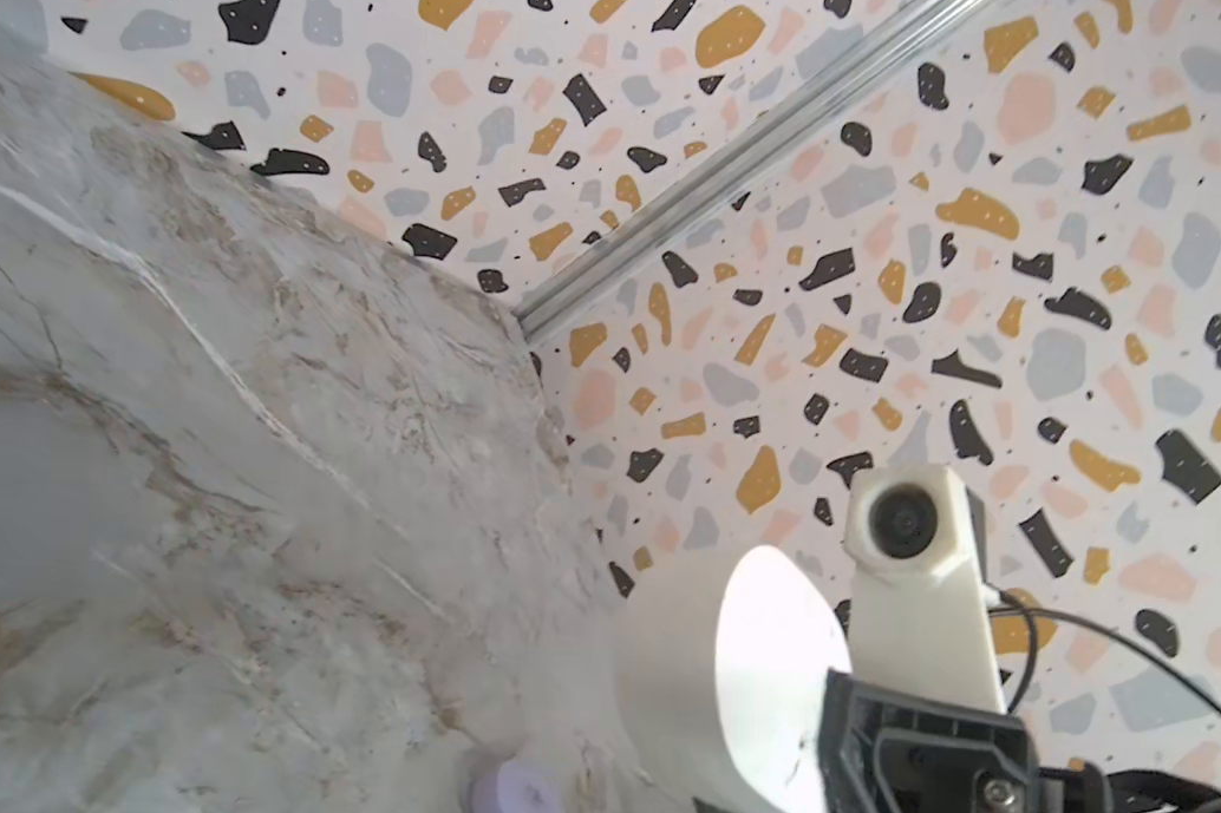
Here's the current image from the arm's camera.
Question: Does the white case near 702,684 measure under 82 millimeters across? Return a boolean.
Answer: true

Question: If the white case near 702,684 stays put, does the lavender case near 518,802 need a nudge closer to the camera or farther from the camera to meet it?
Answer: closer

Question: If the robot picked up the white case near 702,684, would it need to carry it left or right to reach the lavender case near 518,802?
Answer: left

